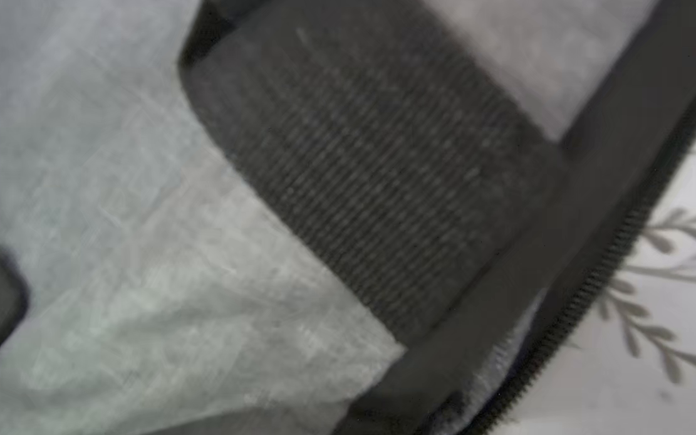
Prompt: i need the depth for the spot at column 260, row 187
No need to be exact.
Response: 63 mm.

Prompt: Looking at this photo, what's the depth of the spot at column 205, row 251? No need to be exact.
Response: 64 mm.

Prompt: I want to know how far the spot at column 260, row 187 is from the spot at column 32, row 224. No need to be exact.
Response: 42 mm.

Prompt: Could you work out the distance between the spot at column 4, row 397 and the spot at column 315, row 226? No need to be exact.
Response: 58 mm.

